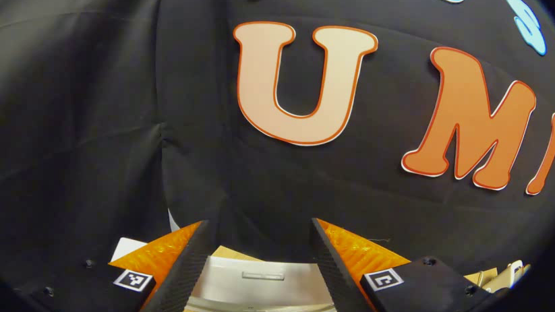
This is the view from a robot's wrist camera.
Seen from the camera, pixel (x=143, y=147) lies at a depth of 60.0 cm.
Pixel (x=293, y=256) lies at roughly 67.9 cm from the camera.
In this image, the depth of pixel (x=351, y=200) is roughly 50.6 cm.
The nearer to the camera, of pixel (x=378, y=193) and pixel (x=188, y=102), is pixel (x=378, y=193).
